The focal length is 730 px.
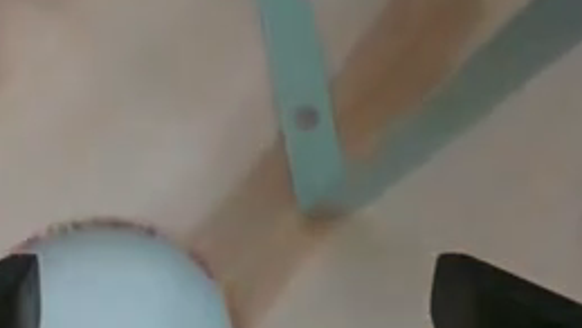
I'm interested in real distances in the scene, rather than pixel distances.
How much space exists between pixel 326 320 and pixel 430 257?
0.120 ft

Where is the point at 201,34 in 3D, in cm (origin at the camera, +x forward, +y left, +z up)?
(22.4, 2.8, 4.0)

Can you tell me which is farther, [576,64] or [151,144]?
[576,64]

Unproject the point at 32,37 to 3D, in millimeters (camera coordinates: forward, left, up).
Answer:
(211, 78, 38)

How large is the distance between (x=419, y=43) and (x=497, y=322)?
0.16m

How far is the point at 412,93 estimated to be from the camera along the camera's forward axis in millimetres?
233

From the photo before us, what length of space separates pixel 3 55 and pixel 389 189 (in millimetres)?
122

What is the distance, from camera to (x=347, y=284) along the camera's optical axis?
210mm

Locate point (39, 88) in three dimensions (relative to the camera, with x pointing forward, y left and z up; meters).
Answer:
(0.206, 0.074, 0.022)

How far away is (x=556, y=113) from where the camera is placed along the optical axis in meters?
0.25

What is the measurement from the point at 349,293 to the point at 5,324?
0.14 m

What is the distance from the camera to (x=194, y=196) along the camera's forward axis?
0.21m

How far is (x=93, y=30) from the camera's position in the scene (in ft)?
0.71

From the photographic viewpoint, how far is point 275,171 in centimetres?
21.5

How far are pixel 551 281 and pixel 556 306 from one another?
0.463 ft

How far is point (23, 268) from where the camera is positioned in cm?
9.6

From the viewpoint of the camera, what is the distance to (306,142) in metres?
0.22

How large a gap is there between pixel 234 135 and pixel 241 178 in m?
0.01

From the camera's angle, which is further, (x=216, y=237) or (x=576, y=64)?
(x=576, y=64)

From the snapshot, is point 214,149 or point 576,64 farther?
point 576,64

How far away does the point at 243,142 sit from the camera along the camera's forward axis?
0.21 metres
